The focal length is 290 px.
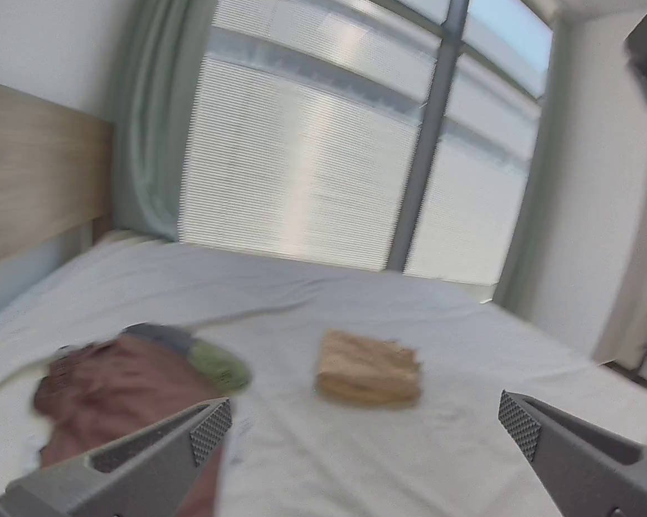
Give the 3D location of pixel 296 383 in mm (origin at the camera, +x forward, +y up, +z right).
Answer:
(566, -255, -58)

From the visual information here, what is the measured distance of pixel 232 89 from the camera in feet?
4.187

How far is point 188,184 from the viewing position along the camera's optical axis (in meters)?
1.324

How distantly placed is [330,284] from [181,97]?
3.409 feet

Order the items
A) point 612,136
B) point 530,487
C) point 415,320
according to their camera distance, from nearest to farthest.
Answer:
point 530,487, point 415,320, point 612,136

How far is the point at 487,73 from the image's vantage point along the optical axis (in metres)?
1.655

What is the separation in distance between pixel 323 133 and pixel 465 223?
114.1 cm

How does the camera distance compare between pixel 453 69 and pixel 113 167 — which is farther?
pixel 453 69

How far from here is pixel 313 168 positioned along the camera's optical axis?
152.9 centimetres

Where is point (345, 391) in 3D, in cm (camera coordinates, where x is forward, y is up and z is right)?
(54.0, -26.4, 4.0)

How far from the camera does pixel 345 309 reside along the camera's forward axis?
0.987m

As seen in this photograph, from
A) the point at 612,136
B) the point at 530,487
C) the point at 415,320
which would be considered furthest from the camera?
the point at 612,136

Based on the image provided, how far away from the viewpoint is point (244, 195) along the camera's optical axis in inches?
56.85

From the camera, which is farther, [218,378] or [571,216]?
[571,216]

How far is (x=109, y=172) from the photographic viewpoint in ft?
3.551

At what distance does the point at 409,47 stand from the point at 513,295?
6.459ft

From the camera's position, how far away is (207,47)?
117.5 centimetres

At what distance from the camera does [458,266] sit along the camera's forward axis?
1.930m

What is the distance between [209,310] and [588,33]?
3.315 metres

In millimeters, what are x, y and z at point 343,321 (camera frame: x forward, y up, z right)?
(884, -197, 61)

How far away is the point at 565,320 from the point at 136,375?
7.779ft

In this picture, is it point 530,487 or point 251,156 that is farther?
point 251,156

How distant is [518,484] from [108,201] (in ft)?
5.343
